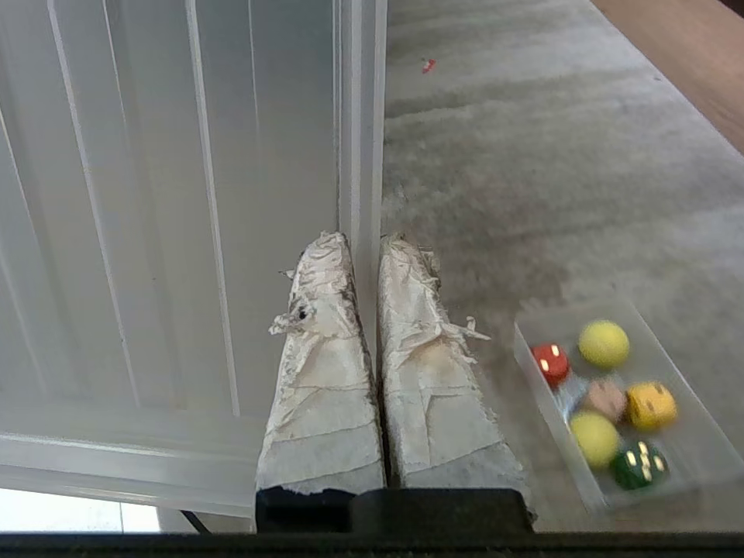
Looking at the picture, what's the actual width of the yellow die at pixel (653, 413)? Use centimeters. 5.8 centimeters
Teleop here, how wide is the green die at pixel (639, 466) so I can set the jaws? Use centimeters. 6.2 centimeters
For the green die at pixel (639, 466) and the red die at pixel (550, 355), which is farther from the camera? the red die
